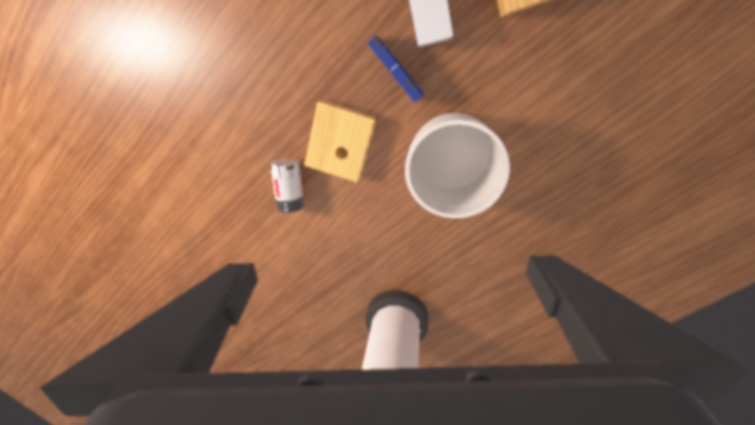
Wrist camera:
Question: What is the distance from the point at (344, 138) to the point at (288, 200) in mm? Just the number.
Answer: 104

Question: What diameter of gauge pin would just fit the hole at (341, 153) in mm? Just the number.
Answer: 16

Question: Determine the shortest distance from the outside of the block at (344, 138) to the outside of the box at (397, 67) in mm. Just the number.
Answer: 47

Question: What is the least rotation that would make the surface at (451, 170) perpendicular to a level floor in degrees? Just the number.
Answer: 90

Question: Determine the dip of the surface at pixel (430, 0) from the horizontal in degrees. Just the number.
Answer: 0

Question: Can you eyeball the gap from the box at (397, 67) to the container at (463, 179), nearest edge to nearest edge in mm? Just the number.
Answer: 26

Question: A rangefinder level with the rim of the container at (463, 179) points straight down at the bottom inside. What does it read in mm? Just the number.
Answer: 70

